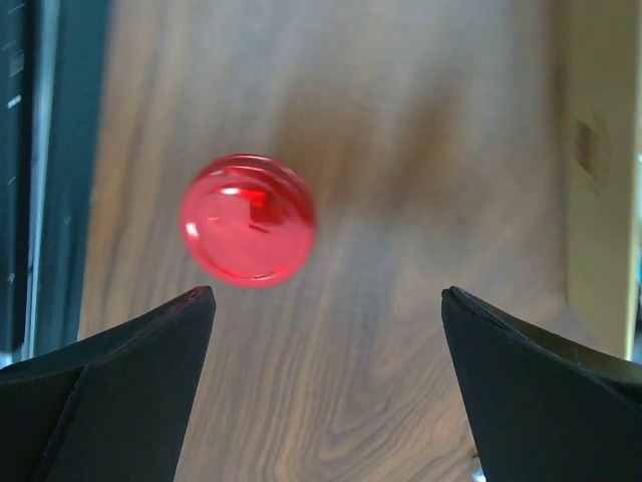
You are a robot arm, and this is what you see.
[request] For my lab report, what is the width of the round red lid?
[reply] The round red lid: about 6 centimetres.
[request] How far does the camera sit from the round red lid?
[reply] 18 centimetres, roughly.
